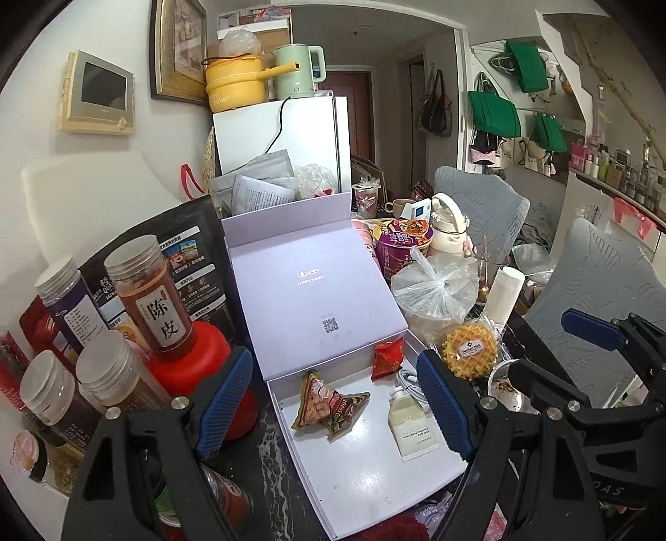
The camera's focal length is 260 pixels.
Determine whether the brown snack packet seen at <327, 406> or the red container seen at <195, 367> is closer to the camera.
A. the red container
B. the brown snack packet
A
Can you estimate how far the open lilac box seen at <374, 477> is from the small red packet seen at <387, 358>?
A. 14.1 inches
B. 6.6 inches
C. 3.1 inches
B
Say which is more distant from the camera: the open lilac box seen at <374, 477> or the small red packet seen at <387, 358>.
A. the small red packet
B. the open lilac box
A
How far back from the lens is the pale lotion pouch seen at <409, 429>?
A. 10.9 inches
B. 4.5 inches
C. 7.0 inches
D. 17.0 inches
A
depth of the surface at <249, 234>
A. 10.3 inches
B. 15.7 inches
B
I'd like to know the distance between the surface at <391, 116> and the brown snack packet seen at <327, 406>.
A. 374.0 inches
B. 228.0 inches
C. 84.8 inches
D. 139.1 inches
D
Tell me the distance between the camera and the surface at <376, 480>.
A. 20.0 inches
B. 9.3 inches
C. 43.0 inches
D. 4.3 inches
B
